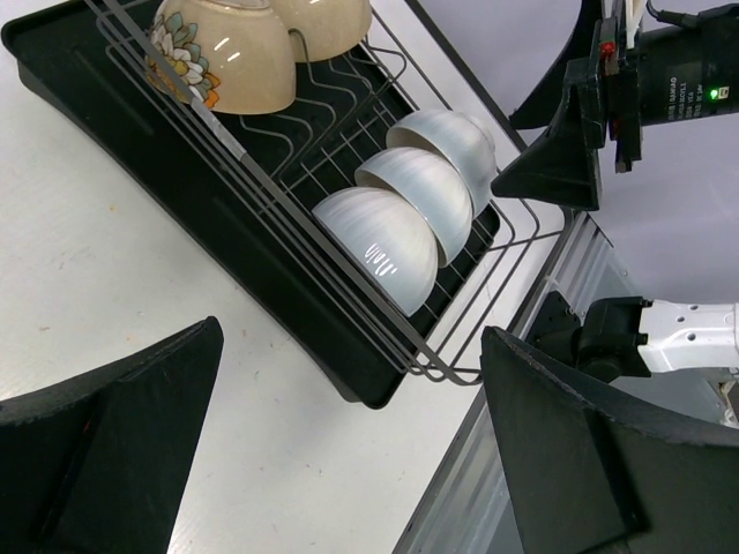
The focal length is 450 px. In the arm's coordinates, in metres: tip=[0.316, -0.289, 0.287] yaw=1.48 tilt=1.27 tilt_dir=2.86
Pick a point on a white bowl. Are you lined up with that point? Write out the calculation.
White bowl: at (455, 135)
Going straight down, the gripper lands at: (190, 394)
Offset right in the image ≈ 0.156 m
Offset up in the image ≈ 0.212 m
Image right, in the arm's axes = (cos(yaw), sin(yaw)) = (cos(1.48), sin(1.48)) = (0.091, 0.996)
Image up, in the arm's axes = (-sin(yaw), cos(yaw)) = (-0.996, 0.091)
Move = offset right * image right + offset up * image up = 0.156 * (0.091, 0.996) + 0.212 * (-0.996, 0.091) = (-0.197, 0.175) m
New position = tip + move = (0.316, -0.289) + (-0.197, 0.175) = (0.119, -0.114) m
Length of the move = sqrt((-0.197)^2 + 0.175^2) = 0.264 m
Lined up (within 0.02 m)? 0.264 >= 0.02, so no
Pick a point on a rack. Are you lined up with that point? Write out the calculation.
Rack: at (278, 162)
Going straight down, the gripper lands at: (190, 394)
Offset right in the image ≈ 0.024 m
Offset up in the image ≈ 0.171 m
Image right, in the arm's axes = (cos(yaw), sin(yaw)) = (cos(1.48), sin(1.48)) = (0.091, 0.996)
Image up, in the arm's axes = (-sin(yaw), cos(yaw)) = (-0.996, 0.091)
Move = offset right * image right + offset up * image up = 0.024 * (0.091, 0.996) + 0.171 * (-0.996, 0.091) = (-0.168, 0.039) m
New position = tip + move = (0.316, -0.289) + (-0.168, 0.039) = (0.148, -0.250) m
Length of the move = sqrt((-0.168)^2 + 0.039^2) = 0.172 m
Lined up (within 0.02 m)? 0.172 >= 0.02, so no
